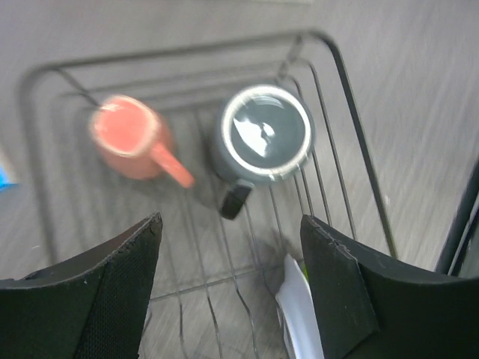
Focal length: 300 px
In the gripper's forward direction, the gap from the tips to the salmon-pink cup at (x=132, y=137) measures 0.08 metres.
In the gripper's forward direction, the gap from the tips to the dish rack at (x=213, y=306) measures 0.02 metres.
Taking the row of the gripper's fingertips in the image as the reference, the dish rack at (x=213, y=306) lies below it.
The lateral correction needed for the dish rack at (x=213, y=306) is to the left.
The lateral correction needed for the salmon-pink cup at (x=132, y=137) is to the left.
